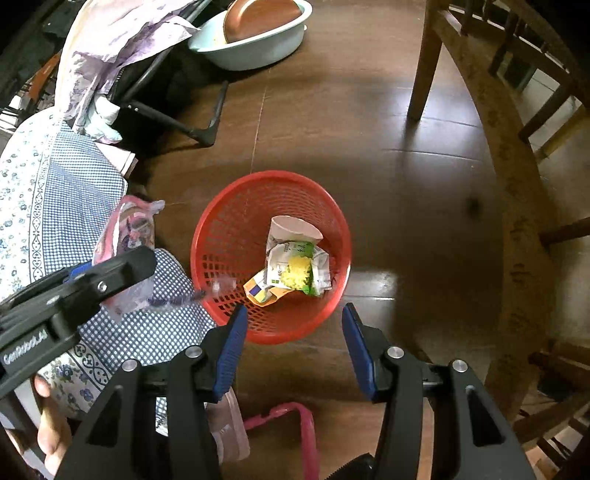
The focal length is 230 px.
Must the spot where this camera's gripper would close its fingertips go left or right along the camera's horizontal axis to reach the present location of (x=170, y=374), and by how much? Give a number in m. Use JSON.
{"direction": "left", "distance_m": 0.044}

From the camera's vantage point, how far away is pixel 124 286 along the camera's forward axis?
0.291 feet

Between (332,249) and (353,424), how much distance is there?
371 millimetres

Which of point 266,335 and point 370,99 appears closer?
point 266,335

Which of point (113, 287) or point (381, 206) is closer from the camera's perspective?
point (113, 287)

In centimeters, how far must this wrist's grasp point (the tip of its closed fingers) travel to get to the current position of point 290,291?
21.4

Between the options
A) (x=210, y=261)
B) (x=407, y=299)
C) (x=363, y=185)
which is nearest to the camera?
(x=210, y=261)

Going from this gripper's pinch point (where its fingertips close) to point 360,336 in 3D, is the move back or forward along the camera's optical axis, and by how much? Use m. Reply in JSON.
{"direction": "back", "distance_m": 0.041}

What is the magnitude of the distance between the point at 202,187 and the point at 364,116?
0.425m

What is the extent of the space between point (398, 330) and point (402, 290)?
0.244ft

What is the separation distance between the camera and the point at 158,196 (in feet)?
1.850

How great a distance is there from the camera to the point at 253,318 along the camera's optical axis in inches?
11.90

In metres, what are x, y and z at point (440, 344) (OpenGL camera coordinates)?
(0.274, -0.177, -0.343)

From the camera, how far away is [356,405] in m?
0.368

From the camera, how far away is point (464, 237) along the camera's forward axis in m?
0.352

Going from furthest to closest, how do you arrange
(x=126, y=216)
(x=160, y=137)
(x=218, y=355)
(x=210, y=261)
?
1. (x=160, y=137)
2. (x=210, y=261)
3. (x=126, y=216)
4. (x=218, y=355)

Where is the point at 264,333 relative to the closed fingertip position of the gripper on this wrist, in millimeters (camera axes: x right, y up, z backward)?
(-39, -60, -127)

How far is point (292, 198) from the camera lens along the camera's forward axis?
1.004ft

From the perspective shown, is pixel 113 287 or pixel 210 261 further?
pixel 210 261

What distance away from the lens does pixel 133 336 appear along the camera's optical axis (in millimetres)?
201

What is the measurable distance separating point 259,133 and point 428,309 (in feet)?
1.744

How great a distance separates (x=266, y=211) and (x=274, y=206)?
1.8cm

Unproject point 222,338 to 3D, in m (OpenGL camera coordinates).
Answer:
(-0.031, -0.036, -0.087)

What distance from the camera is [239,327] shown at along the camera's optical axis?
10.4cm

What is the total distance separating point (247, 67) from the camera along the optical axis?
1.647ft

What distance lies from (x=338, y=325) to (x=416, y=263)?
0.184 meters

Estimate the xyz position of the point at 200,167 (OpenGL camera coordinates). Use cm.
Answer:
(-25.2, 22.2, -53.0)
